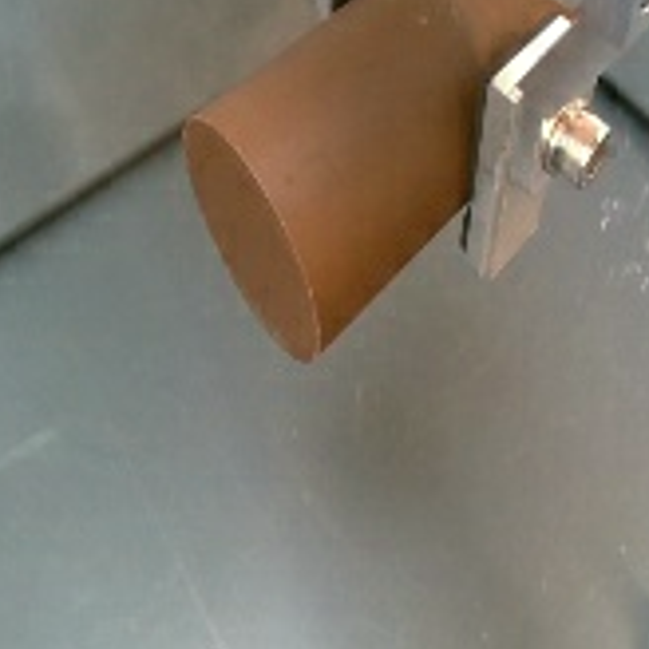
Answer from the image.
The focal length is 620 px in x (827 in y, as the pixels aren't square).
### I want the one farther from the camera, the surface at [516, 536] or the surface at [140, 96].
the surface at [140, 96]

### I want the one farther from the camera, the surface at [168, 69] or the surface at [540, 140].
the surface at [168, 69]

### What's the distance from my viewpoint to the surface at [413, 144]? Round it. Write numbers in words.
twelve centimetres

### What distance is the surface at [468, 57] from the camera at? Round it. Write numbers in words.
twelve centimetres

### How much distance separates the camera from the surface at [472, 53]? Round it. Write numbers in words.
twelve centimetres

